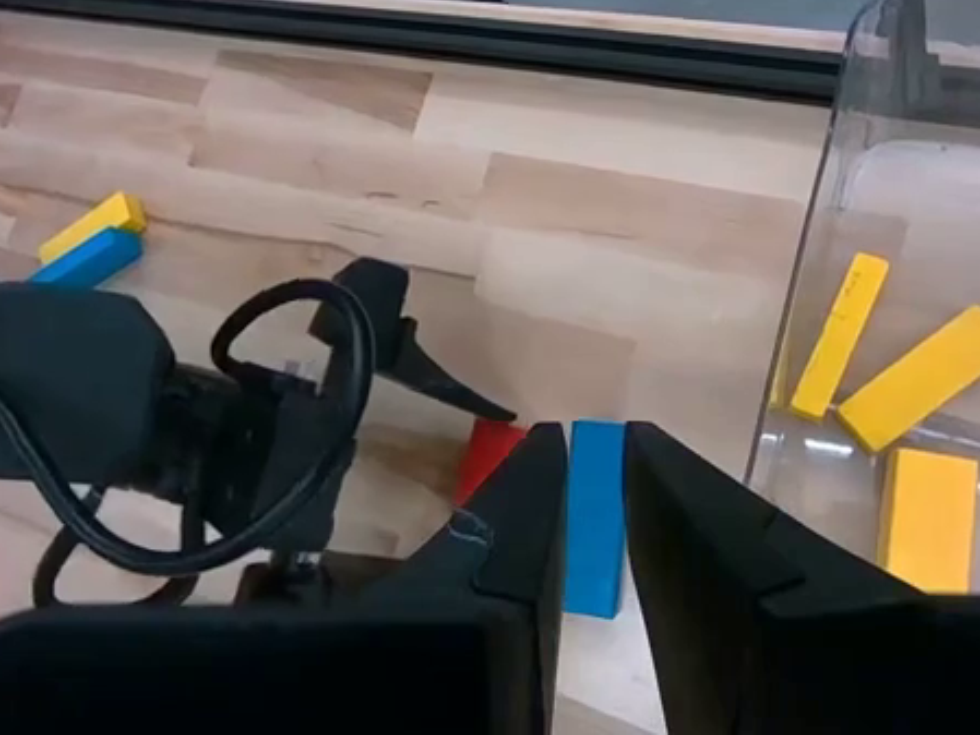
Question: If the narrow yellow wooden brick located at 928,487 got shoved away from the blue block located at 599,437, would it move to the right from the camera's view?
Answer: yes

Question: In the camera's view, which way would the narrow yellow wooden brick located at 928,487 need to slide to line up with the blue block located at 599,437: right or left?
Answer: left

